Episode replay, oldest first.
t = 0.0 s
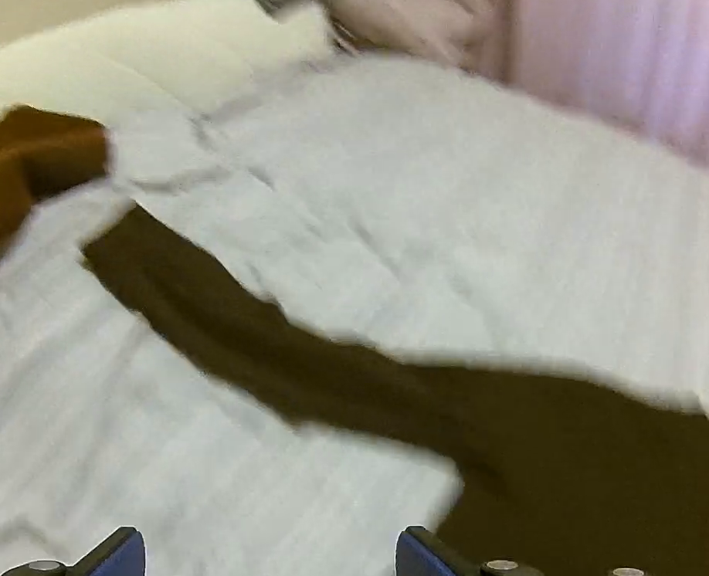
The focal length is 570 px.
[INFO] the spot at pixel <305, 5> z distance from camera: 4.2 feet
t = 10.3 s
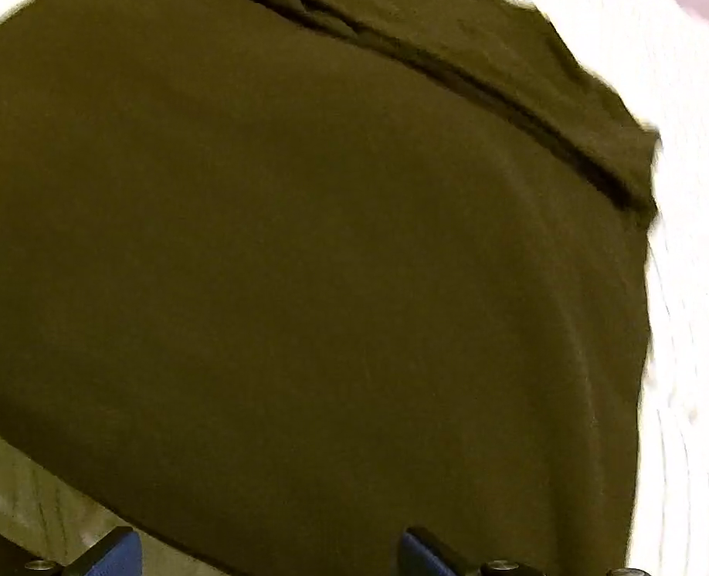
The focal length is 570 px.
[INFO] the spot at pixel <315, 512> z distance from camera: 0.7 feet
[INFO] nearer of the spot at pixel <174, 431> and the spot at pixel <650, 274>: the spot at pixel <174, 431>
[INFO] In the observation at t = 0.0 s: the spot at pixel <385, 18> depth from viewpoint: 4.6 feet
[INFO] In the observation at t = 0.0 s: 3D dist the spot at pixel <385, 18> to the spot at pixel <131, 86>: 2.4 feet
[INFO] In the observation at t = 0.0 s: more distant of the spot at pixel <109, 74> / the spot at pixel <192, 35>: the spot at pixel <192, 35>
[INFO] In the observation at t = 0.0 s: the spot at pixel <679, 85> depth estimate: 4.7 feet
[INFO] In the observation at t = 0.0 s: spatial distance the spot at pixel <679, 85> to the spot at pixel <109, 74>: 4.9 feet
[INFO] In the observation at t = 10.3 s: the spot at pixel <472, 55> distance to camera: 1.6 feet
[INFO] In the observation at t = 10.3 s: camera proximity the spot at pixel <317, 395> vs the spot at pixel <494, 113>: the spot at pixel <317, 395>
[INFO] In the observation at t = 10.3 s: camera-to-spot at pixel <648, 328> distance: 1.2 feet
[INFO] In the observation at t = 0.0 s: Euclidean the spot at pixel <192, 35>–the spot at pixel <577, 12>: 3.6 feet
